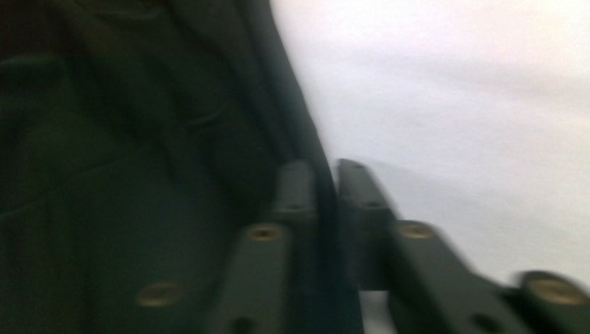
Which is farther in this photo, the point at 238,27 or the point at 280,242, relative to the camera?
the point at 238,27

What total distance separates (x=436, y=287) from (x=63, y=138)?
216 millimetres

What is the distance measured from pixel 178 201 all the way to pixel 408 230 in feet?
0.44

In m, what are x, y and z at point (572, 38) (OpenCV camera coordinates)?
(0.128, -0.059, 0.139)

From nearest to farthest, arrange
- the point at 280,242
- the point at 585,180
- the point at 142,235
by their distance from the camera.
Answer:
the point at 280,242
the point at 585,180
the point at 142,235

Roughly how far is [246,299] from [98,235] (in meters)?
0.16

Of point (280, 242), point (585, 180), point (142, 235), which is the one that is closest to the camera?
point (280, 242)

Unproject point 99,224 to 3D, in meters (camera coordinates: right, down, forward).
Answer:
(-0.110, 0.033, 0.170)

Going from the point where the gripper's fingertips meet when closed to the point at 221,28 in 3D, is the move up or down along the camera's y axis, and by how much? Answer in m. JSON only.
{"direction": "up", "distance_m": 0.090}

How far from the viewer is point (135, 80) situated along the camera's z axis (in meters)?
0.19

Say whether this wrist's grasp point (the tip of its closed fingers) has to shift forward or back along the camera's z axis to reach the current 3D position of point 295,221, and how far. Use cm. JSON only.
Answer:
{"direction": "back", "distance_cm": 3.5}

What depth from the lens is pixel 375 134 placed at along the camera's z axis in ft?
0.50

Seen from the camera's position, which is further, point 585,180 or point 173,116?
point 173,116

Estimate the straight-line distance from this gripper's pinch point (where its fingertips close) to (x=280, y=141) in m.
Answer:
0.06

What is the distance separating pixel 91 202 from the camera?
6.84 inches

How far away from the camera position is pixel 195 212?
16.6 centimetres

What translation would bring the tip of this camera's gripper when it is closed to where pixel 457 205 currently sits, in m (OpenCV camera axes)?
(0.065, 0.011, 0.024)

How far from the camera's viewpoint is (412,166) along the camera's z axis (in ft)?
0.47

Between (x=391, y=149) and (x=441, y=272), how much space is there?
0.323 ft

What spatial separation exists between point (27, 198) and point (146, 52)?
11.2 centimetres

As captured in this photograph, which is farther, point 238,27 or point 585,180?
point 238,27

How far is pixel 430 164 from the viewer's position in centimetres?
14.3

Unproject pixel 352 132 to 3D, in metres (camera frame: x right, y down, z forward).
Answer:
(0.030, -0.017, 0.156)

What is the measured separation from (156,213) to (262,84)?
9.4 cm

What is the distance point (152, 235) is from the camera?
0.17 metres

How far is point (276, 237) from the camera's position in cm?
7.0

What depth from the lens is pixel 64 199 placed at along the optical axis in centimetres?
17.6
